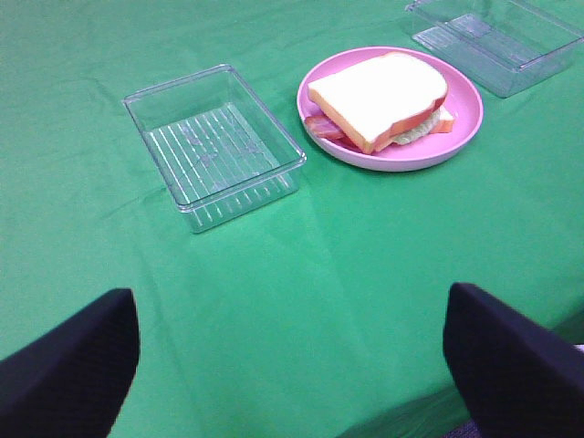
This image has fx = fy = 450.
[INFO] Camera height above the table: 0.354 metres
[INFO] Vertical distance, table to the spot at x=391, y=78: 0.048 metres
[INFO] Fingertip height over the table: 0.242 metres
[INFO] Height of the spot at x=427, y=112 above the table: 0.042 metres
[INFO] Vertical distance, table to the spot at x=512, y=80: 0.024 metres
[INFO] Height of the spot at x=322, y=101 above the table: 0.045 metres
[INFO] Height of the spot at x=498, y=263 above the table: 0.000 metres
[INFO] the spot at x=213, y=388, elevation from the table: 0.000 metres
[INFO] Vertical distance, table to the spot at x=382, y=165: 0.019 metres
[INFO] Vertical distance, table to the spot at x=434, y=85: 0.050 metres
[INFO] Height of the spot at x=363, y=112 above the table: 0.047 metres
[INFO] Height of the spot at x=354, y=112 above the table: 0.047 metres
